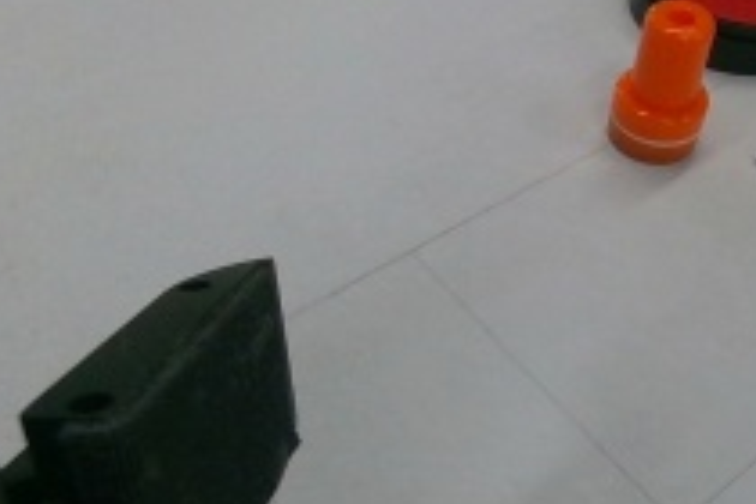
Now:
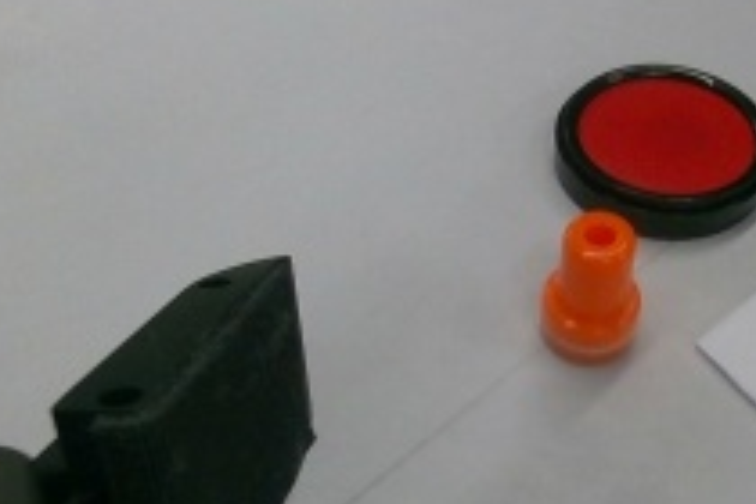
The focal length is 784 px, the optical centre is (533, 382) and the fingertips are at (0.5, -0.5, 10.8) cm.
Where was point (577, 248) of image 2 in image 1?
[658, 26]
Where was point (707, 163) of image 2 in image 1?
out of view
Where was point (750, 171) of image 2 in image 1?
out of view
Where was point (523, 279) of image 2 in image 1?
[594, 88]
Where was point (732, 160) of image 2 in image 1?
out of view
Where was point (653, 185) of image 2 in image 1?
[724, 15]
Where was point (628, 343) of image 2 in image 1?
[691, 146]
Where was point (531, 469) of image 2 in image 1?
[591, 239]
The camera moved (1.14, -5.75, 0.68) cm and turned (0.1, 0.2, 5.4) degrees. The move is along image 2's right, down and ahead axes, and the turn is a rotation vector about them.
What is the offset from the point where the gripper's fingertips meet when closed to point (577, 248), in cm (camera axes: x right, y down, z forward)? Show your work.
Same point in image 1: (658, 26)
Lens distortion: small
Corrected for the turn = (658, 26) rotated by (-0.1, -0.2, -5.4) degrees = (621, 18)
Shift in y = 18 - 248 = -230 px
Pixels from centre = 18 - 382 = -364 px
Depth = (focal length * move down - pixels from centre * move ahead) / shift = (784 * (-5.75) - (-364) * 0.68) / (-230) = (-4508 - (-247.52)) / (-230) = -4260.48 / (-230) = 18.5 cm
Right of the camera = (x - centre x) * depth / focal length = (577 - 533) * 18.5 / 784 = 1.0 cm
Down from the camera = (y - centre y) * depth / focal length = (248 - 382) * 18.5 / 784 = -3.2 cm
From the fingertips = (right, down, depth) - fingertips = (1.0, -3.2, 18.5) - (0.5, -0.5, 10.8) = (0.5, -2.7, 7.7) cm
Would the fingertips close on that exact spot? no
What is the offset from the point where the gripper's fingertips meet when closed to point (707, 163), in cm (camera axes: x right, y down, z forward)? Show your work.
Same point in image 1: out of view, so can't triangulate
Depth ~ 23.4 cm
Right of the camera = (x - centre x) * depth / focal length = (707 - 533) * 23.4 / 784 = 5.2 cm
Down from the camera = (y - centre y) * depth / focal length = (163 - 382) * 23.4 / 784 = -6.5 cm
From the fingertips = (right, down, depth) - fingertips = (5.2, -6.5, 23.4) - (0.5, -0.5, 10.8) = (4.7, -6.0, 12.6) cm
Would the fingertips close on that exact spot? no
